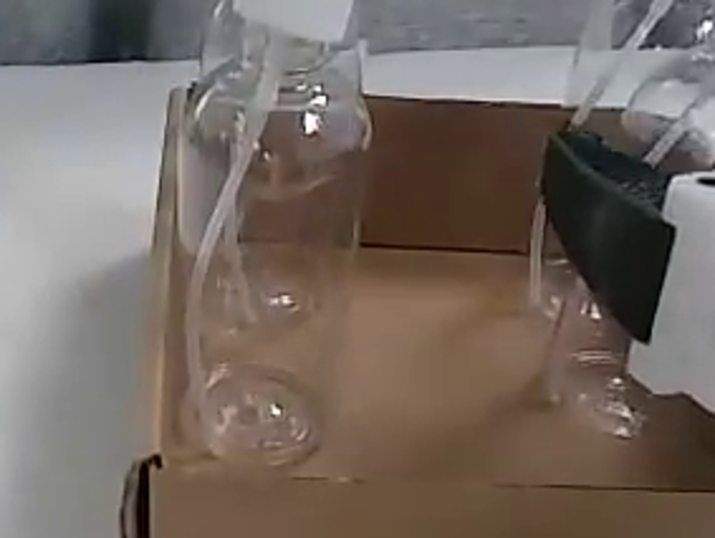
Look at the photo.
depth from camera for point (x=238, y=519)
The camera is 244 mm from point (x=238, y=519).
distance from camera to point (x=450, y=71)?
545 mm from the camera.
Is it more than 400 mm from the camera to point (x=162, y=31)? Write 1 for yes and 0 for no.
1
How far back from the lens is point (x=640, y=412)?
357 mm or so.
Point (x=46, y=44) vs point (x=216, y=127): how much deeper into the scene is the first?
Point (x=46, y=44) is 269 mm farther back.
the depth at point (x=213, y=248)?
Maybe 289 mm.
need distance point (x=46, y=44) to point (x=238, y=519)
Approximately 358 mm.
